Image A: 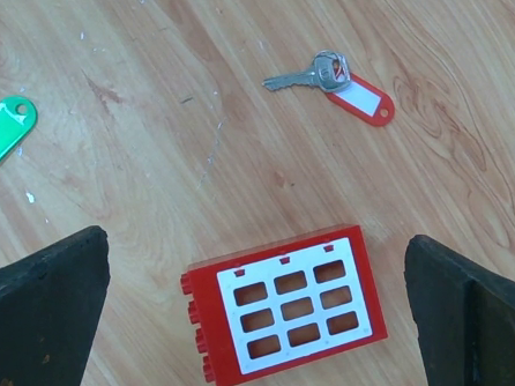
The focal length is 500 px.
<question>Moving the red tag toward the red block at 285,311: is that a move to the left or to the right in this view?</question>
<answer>left</answer>
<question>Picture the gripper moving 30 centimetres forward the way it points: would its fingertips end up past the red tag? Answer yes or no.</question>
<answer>yes</answer>
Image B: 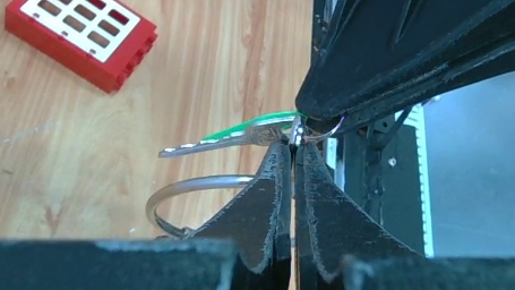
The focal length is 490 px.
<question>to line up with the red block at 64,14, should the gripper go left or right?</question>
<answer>left</answer>
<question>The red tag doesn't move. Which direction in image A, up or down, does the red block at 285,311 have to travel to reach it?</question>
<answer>up</answer>
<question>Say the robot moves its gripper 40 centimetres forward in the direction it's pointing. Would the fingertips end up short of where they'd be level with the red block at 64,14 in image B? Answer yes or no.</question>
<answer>no</answer>
